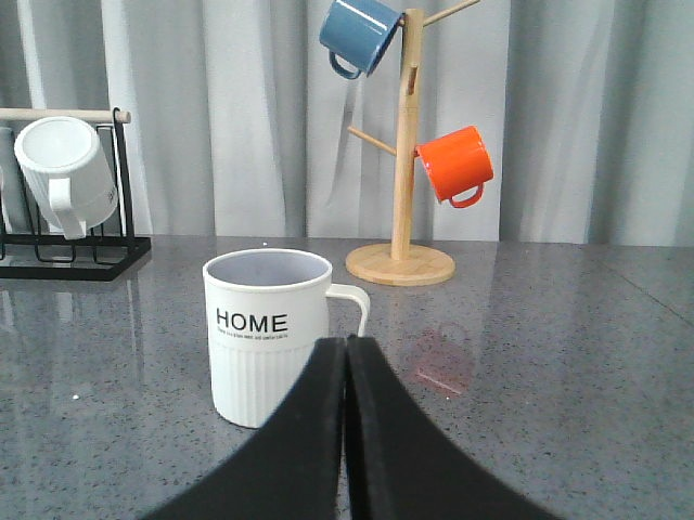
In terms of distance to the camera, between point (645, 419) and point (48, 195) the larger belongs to point (48, 195).
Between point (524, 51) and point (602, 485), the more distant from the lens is point (524, 51).
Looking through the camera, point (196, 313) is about twenty inches away.
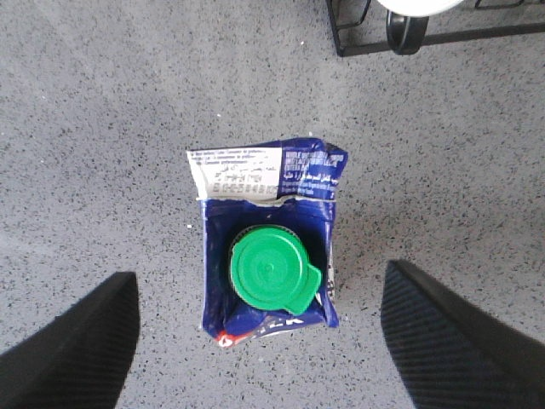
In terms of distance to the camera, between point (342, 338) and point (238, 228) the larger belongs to point (342, 338).
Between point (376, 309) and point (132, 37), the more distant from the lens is point (132, 37).
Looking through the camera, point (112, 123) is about sixteen inches away.
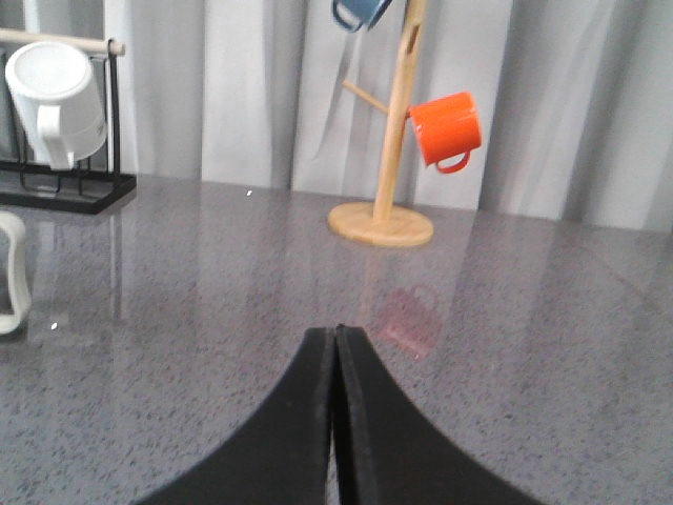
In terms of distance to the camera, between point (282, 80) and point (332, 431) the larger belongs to point (282, 80).
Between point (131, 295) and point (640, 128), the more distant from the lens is point (640, 128).
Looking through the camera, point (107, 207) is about twenty-three inches away.
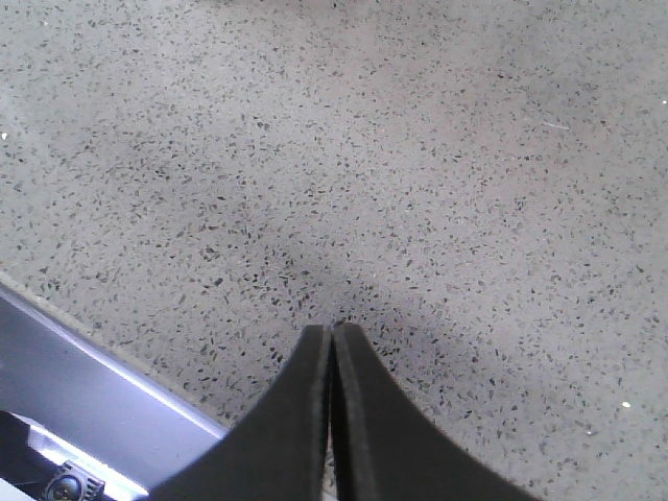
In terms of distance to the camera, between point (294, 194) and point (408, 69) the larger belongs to point (408, 69).
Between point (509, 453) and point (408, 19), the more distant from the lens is point (408, 19).
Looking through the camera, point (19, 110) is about nine inches away.
